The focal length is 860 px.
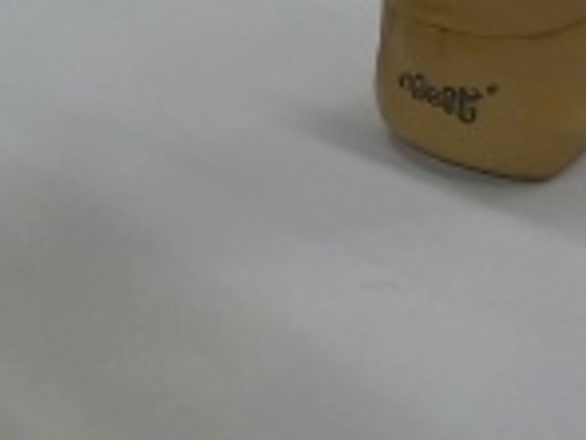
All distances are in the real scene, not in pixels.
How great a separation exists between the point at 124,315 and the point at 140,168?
0.281ft

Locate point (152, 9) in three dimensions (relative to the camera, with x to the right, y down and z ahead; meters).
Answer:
(-0.080, -0.119, 0.477)

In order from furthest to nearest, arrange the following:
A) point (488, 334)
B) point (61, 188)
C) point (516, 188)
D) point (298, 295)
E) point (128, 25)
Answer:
point (128, 25)
point (61, 188)
point (516, 188)
point (298, 295)
point (488, 334)

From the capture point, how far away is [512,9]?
10.61 inches

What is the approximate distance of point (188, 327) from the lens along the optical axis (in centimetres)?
28.1

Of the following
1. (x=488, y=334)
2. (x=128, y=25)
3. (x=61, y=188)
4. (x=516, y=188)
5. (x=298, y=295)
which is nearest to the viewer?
(x=488, y=334)

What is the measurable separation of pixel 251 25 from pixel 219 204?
0.479ft

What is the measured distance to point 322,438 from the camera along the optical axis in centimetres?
24.3

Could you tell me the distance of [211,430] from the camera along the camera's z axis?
0.25m

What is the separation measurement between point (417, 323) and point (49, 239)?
145 mm

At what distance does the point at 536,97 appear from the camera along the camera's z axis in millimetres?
288

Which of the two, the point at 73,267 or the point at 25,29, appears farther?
the point at 25,29

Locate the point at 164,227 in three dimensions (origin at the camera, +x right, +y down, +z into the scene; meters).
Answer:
(-0.049, 0.003, 0.323)

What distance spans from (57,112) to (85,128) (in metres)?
0.03

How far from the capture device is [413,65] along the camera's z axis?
0.30 metres

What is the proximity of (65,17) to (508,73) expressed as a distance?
29.9 cm

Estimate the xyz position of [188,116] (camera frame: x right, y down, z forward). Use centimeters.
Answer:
(-4.8, -4.6, 38.2)

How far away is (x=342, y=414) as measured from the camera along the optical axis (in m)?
0.25

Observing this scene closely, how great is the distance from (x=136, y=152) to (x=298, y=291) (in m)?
0.12

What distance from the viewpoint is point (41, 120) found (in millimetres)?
402

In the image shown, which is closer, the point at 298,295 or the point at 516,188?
the point at 298,295

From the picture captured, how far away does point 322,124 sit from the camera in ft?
1.18

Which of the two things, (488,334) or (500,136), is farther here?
(500,136)
